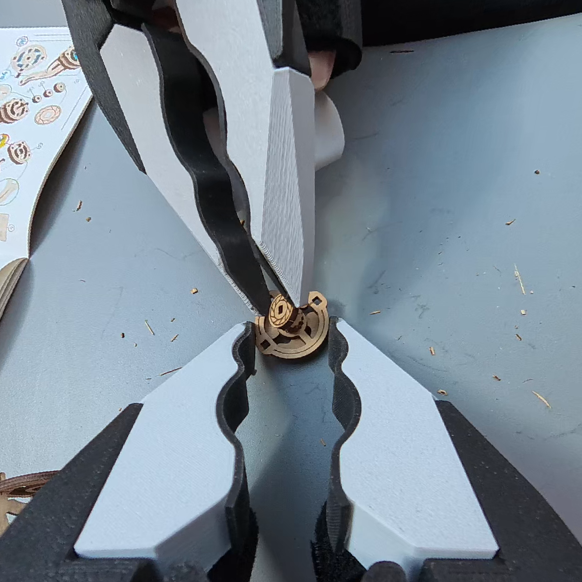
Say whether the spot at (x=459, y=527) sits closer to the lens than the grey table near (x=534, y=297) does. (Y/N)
Y

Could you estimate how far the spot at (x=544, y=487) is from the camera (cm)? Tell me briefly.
11.8 centimetres, roughly.

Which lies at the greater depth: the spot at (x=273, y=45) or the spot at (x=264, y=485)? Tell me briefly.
The more distant is the spot at (x=264, y=485).

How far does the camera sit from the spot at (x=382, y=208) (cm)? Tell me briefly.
17.7 centimetres or so.

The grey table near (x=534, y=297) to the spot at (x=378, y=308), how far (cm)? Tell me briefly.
The distance is about 5.8 centimetres.

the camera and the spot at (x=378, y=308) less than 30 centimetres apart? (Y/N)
Y

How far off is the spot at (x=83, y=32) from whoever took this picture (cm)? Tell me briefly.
Estimated at 15.1 centimetres.

